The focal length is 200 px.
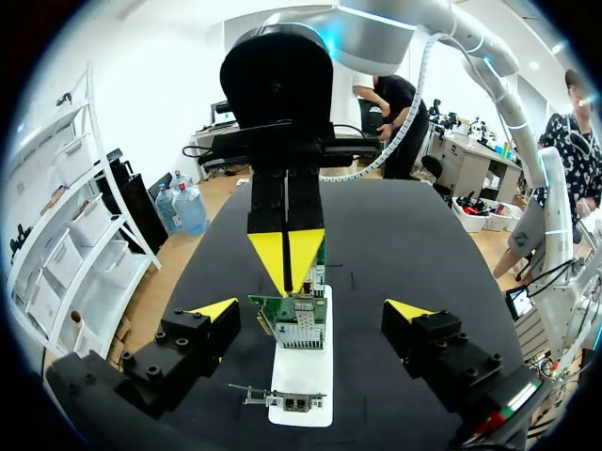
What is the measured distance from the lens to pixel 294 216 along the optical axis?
0.118 m

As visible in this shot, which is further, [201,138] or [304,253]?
[201,138]

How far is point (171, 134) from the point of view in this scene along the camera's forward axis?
1822 mm

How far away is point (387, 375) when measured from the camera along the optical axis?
0.204 meters

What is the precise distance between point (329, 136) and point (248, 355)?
29.2cm

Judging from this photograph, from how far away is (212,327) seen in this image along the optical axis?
7.2 centimetres

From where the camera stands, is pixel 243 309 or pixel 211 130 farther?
pixel 211 130

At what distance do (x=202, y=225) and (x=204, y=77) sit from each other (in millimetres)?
2447

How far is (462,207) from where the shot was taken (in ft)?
4.801

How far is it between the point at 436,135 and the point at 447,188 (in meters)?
0.625

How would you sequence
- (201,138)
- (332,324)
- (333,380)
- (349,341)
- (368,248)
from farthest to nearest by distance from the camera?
1. (201,138)
2. (368,248)
3. (332,324)
4. (349,341)
5. (333,380)

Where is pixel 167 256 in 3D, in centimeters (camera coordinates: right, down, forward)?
(-126.8, 24.3, 142.2)

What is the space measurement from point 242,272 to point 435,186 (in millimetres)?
1989

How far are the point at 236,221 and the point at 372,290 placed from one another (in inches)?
14.42

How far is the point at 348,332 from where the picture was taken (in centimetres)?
26.5

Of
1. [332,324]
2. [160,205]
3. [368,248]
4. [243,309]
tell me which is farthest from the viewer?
[160,205]

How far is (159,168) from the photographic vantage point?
174.6 cm

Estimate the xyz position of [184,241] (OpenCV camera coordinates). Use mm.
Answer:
(-1171, 114, 1583)

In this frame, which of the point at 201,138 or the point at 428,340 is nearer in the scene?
the point at 428,340

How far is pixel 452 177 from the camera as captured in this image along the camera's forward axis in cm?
153.1

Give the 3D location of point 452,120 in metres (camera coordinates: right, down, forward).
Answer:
(1.488, -1.139, 1.426)

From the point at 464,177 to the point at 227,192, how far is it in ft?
8.623

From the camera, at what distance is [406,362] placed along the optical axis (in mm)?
70
